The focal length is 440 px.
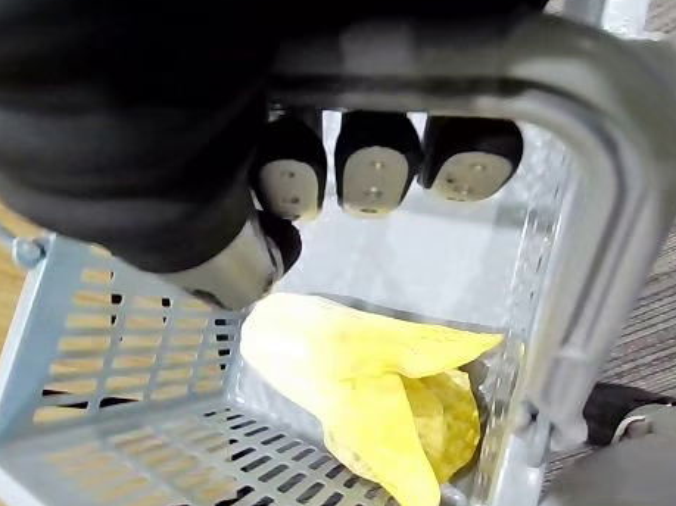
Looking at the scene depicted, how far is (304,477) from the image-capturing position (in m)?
0.314

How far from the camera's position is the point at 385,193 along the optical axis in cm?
10.1

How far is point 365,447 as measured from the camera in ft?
1.011

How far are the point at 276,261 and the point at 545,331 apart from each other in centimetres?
6.0

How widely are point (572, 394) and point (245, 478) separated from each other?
25.8 centimetres

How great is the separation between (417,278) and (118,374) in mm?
238

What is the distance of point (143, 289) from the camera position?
1.018 ft

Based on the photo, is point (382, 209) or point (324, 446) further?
point (324, 446)

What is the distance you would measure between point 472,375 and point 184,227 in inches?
12.17

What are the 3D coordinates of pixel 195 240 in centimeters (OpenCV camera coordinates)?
(-2.4, -0.2, 7.2)

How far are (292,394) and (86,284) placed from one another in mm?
175

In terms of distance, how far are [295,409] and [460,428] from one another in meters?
0.130

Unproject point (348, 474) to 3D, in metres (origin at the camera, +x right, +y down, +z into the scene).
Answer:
(0.006, 0.153, 0.320)

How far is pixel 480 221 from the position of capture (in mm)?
352

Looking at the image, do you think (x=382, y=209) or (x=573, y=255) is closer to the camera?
(x=573, y=255)

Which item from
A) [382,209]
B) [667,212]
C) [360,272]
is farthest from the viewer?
[360,272]

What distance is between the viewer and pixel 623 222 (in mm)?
72

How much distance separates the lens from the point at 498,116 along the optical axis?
6.3 centimetres

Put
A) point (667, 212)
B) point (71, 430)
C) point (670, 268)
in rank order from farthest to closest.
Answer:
1. point (670, 268)
2. point (71, 430)
3. point (667, 212)

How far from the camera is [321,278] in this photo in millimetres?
401

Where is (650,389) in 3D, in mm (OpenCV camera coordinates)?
(344, 150, 539)

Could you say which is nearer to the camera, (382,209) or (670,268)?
(382,209)

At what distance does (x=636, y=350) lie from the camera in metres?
0.555
